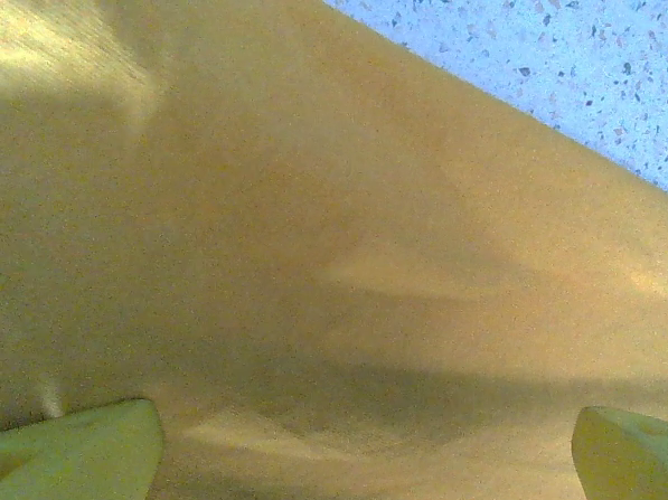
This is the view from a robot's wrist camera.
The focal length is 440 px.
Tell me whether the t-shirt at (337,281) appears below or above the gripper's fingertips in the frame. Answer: above
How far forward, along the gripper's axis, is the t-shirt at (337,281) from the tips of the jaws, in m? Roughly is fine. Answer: 0.03
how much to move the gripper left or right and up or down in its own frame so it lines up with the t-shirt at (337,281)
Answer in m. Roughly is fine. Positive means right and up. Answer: (-0.01, 0.02)
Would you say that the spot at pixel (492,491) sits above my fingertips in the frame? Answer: no
